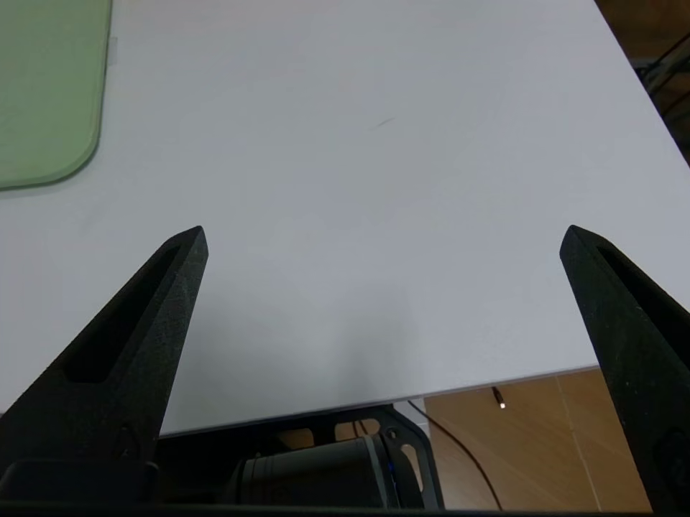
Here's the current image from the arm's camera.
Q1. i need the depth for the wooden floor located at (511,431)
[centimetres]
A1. around 86.8 centimetres

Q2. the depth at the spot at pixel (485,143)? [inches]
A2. around 12.9 inches

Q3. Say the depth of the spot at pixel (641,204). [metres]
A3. around 0.311 metres

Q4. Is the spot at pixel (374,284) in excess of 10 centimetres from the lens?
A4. yes

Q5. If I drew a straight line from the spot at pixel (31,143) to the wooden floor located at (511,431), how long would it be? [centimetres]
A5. around 86.1 centimetres

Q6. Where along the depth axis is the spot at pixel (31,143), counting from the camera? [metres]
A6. around 0.319 metres

